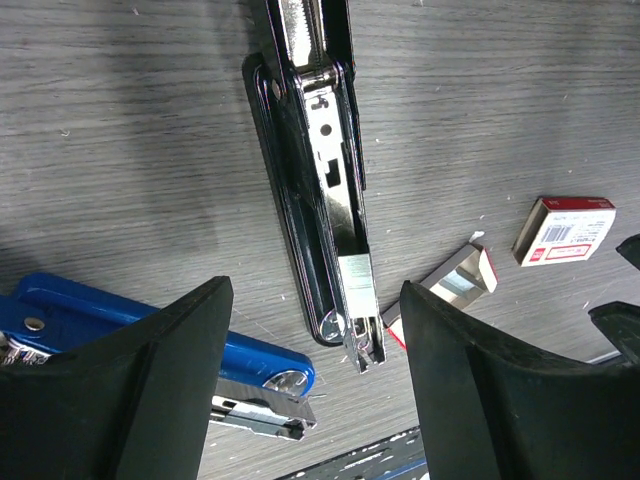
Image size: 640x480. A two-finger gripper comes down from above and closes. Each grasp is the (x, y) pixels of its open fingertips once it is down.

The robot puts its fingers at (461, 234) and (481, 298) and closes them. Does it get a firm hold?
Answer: Yes

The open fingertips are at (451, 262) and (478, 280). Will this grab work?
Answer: No

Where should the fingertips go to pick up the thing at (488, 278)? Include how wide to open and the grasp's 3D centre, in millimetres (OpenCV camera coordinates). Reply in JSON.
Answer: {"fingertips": [[426, 249], [497, 289]], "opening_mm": 82, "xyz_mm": [87, 18, 234]}

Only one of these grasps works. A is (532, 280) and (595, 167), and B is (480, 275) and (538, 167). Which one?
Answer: A

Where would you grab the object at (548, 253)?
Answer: [[538, 269], [587, 182]]

